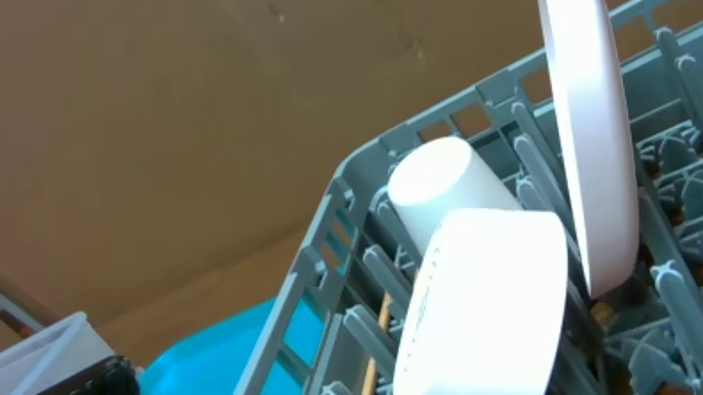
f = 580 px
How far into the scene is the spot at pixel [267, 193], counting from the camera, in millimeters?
743
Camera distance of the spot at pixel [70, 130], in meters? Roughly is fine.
0.76
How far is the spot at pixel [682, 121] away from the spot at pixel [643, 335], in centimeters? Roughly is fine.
21
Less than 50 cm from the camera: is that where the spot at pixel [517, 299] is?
yes
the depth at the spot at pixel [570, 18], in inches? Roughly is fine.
8
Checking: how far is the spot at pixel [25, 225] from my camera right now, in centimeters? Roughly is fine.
89
